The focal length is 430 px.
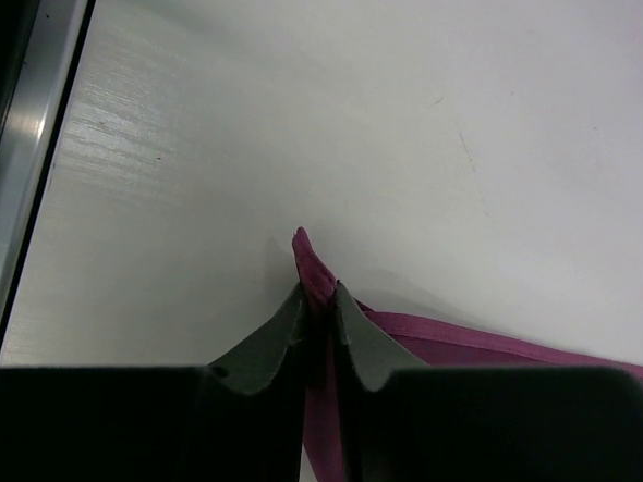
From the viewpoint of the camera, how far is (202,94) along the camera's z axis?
0.431ft

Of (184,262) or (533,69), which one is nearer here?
(184,262)

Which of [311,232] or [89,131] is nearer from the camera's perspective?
[89,131]

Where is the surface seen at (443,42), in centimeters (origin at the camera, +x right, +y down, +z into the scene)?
(5.4, -8.8, 18.6)

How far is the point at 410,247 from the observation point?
0.179 m

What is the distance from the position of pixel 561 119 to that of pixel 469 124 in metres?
0.080

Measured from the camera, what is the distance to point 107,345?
11.9cm

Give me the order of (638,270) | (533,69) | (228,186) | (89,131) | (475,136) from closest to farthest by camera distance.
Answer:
(89,131) < (228,186) < (475,136) < (533,69) < (638,270)

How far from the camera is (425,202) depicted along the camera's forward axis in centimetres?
18.3

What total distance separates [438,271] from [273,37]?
11.6cm

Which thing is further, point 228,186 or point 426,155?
point 426,155

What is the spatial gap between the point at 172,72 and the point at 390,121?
0.280 ft

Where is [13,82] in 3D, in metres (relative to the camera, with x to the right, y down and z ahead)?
(-0.076, -0.039, 0.104)

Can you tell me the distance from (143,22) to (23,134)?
4.6 centimetres

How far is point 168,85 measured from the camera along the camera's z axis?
12.6 cm

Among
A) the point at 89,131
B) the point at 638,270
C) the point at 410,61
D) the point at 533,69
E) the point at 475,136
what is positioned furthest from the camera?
the point at 638,270

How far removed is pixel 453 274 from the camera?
0.633 ft

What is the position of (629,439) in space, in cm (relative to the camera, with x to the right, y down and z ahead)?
(2.2, 1.4, 3.1)

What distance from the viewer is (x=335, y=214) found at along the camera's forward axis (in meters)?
0.158

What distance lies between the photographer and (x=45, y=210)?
0.110 m

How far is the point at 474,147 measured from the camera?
0.652 feet

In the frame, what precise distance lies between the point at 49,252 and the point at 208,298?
45mm

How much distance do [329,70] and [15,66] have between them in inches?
3.78
